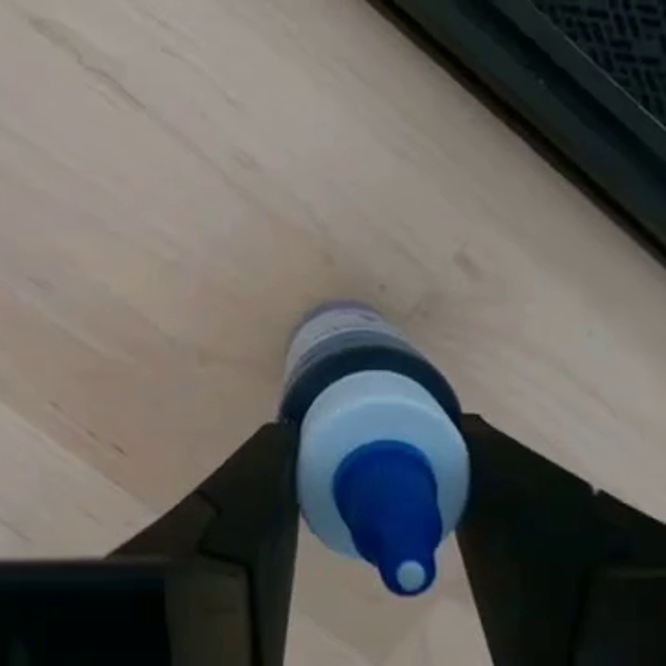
Q1. what is distance of the blue cap at [383, 481] to the camera
(in meters) A rough figure will do.
A1. About 0.09 m

Q2. What's the end-to-end length of the blue cap at [383, 481] in meters? A rough figure will do.
A2. About 0.02 m

